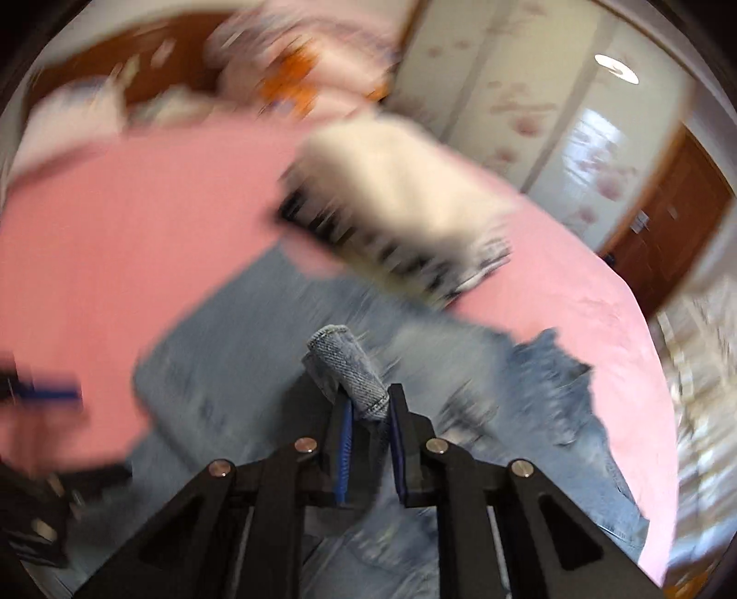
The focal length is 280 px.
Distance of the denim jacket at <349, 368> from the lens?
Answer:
12.0 cm
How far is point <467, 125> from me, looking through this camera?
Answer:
161.8 cm
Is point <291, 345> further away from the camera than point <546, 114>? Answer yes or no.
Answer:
no
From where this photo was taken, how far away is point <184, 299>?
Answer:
23.3 cm
